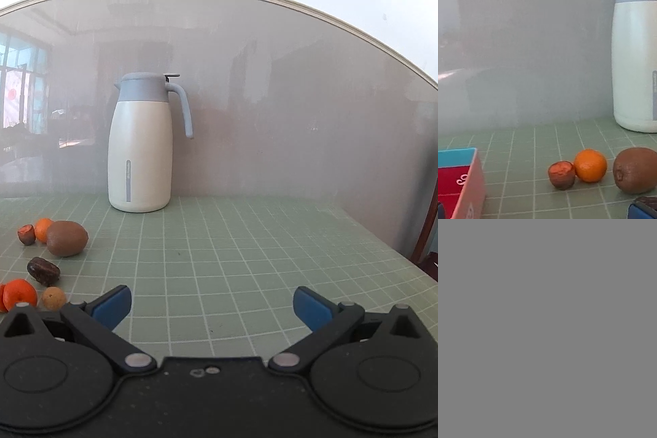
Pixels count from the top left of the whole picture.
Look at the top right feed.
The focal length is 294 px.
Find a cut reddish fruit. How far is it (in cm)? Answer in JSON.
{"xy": [561, 174], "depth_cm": 32.2}
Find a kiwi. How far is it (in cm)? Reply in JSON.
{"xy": [639, 169], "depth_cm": 28.6}
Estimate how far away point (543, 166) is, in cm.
39.6
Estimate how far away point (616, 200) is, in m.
0.301
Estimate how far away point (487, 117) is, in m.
0.577
